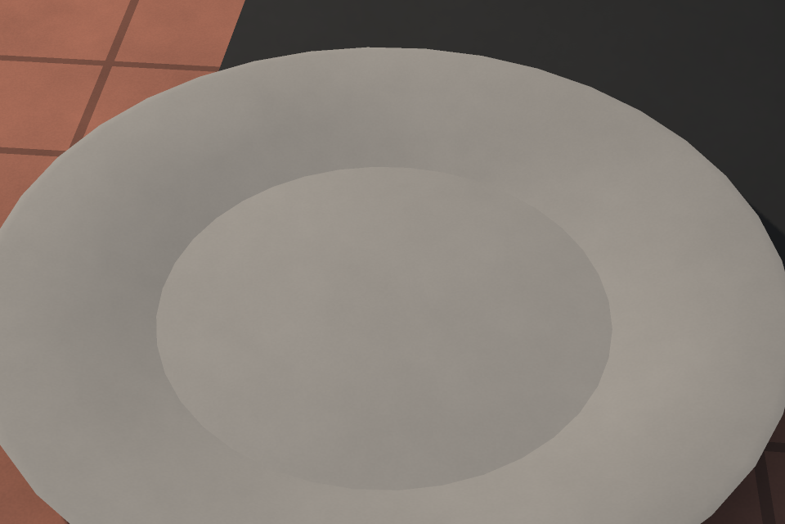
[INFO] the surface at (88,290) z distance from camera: 16.2 in.
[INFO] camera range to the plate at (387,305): 16.5 in.
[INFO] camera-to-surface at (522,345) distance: 16.0 in.
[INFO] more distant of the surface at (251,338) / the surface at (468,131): The surface at (468,131).
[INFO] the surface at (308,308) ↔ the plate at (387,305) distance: 1.0 in.
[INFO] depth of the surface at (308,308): 16.4 in.
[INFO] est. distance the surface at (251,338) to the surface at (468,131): 4.7 in.
